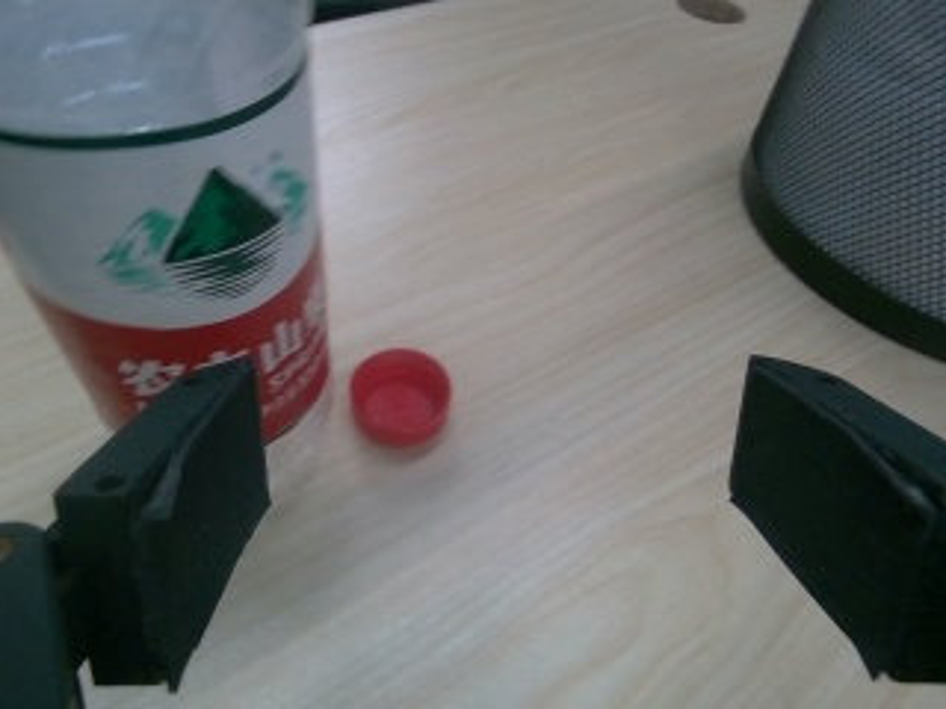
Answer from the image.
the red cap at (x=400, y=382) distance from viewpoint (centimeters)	21.6
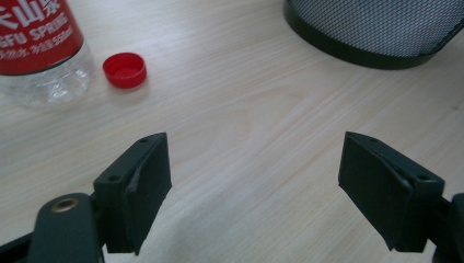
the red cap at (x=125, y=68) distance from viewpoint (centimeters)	20.1
